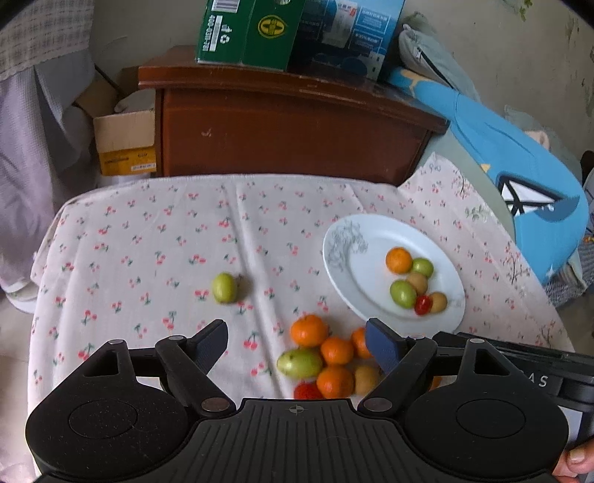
How far off is the red fruit at (x=307, y=391) from whoever took this picture (inches)?
From the look of it, the red fruit at (x=307, y=391) is 8.0 inches from the camera.

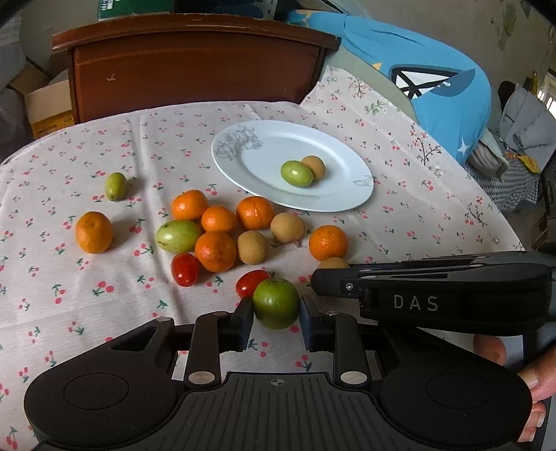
How far off is the round green fruit at (x=276, y=303) from whoever took this picture (inches)?
From the look of it, the round green fruit at (x=276, y=303) is 5.6 inches from the camera.

